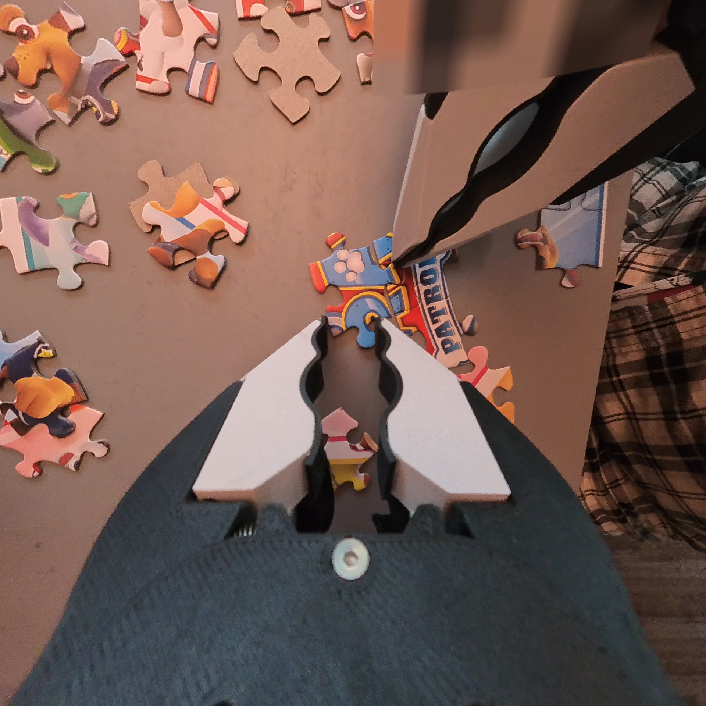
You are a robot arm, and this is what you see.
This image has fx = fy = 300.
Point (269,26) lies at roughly 0.137 m from the camera.
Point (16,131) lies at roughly 0.130 m from the camera.
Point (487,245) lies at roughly 0.160 m from the camera.
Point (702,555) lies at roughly 1.132 m from the camera.
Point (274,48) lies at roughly 0.139 m from the camera.
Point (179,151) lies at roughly 0.139 m from the camera.
